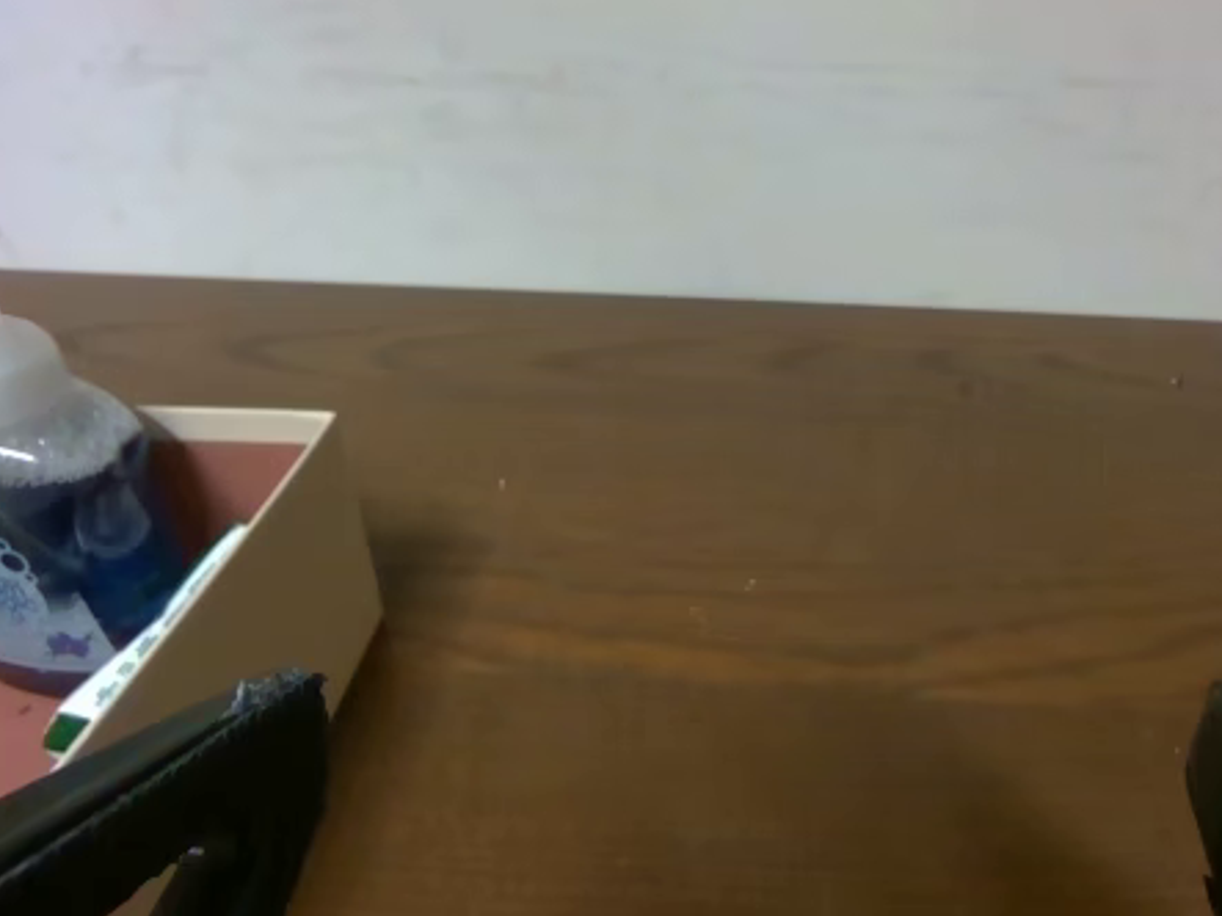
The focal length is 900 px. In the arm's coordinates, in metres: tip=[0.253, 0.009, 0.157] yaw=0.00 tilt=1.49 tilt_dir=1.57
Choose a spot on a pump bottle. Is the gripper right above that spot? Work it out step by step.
Pump bottle: pixel (12, 481)
Going straight down, the gripper lands: below the picture
Gap right in the picture ≈ -0.211 m
Gap up in the picture ≈ 0.144 m
Picture right, in the arm's axes = (cos(yaw), sin(yaw)) = (cos(0.00), sin(0.00)) = (1.000, 0.000)
Picture up, in the arm's axes = (-sin(yaw), cos(yaw)) = (0.000, 1.000)
Move = gap right × picture right + gap up × picture up = -0.211 × (1.000, 0.000) + 0.144 × (0.000, 1.000) = (-0.211, 0.144) m
New position = tip + move = (0.253, 0.009) + (-0.211, 0.144) = (0.042, 0.153) m
Distance to move = √((-0.211)² + 0.144²) = 0.255 m
Lined up (within 0.02 m)? 0.255 ≥ 0.02, so no
